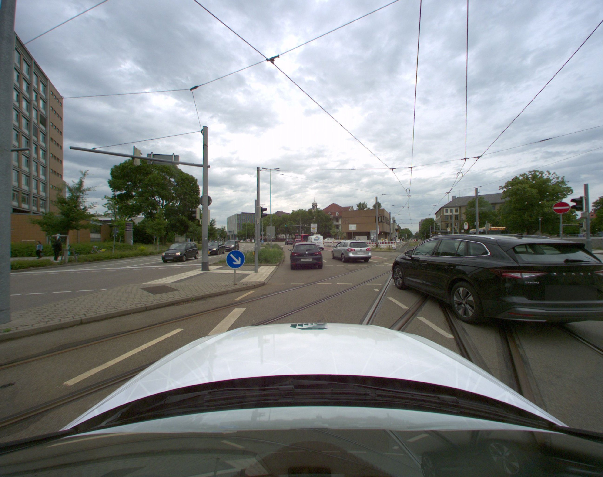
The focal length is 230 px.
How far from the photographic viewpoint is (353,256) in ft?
45.8

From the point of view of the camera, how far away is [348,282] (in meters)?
8.03

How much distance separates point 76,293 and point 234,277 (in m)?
4.88

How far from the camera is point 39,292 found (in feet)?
25.0

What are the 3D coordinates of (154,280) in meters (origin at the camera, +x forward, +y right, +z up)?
(8.86, -5.93, -1.69)

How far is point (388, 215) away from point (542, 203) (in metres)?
45.3

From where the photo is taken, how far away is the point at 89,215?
19124mm

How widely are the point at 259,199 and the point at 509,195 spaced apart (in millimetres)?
83629

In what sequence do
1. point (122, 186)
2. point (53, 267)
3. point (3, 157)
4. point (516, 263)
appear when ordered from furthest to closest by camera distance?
point (122, 186) > point (53, 267) > point (3, 157) > point (516, 263)

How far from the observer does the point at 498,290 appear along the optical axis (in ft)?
11.2

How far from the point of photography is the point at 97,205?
19202 mm

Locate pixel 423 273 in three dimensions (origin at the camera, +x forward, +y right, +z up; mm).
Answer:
(5322, 2769, -849)

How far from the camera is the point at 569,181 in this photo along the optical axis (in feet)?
207

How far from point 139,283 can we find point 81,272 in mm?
7815

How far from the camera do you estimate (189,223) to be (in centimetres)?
4833

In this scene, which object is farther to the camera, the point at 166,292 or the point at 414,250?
the point at 166,292

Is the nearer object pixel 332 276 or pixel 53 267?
pixel 332 276

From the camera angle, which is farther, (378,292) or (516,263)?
(378,292)

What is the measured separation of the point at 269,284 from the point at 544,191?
89002 mm

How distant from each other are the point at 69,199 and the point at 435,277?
2570 centimetres

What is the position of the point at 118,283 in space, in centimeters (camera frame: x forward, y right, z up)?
(871, -722, -177)

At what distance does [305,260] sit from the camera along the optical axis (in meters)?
11.2

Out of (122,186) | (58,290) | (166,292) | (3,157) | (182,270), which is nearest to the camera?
(3,157)
